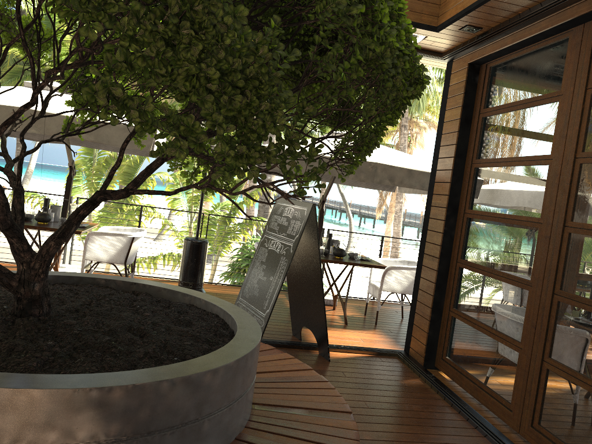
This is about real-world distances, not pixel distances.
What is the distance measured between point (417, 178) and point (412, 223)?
55.1 meters

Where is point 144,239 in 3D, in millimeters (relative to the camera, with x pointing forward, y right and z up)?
(26793, -7902, -1403)

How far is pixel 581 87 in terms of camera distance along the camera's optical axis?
11.0 feet

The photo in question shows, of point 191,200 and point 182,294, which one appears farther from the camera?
point 191,200

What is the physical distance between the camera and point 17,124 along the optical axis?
2.92m

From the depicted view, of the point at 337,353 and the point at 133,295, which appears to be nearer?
the point at 133,295

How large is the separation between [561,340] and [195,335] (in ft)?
7.94

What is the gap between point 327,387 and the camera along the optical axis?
2.56 metres

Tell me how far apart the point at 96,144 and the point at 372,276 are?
4.10 m

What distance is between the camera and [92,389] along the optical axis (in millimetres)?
1441

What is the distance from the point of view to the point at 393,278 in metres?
6.21

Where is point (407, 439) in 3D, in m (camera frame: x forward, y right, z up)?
(3.28, 0.71, -1.45)

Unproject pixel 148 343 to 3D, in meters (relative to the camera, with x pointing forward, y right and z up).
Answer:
(1.96, -0.56, -0.50)

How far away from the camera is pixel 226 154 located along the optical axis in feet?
4.08

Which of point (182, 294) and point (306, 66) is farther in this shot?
point (182, 294)

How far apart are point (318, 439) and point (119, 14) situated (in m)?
1.66

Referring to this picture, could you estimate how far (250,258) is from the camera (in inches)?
482

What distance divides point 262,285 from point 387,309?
125 inches

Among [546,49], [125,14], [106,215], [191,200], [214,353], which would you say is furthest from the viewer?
[191,200]

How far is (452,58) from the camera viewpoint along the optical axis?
4899 millimetres

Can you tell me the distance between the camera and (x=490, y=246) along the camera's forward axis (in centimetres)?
419

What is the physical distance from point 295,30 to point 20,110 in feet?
3.57

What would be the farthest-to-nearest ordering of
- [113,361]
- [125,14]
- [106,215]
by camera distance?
[106,215]
[113,361]
[125,14]
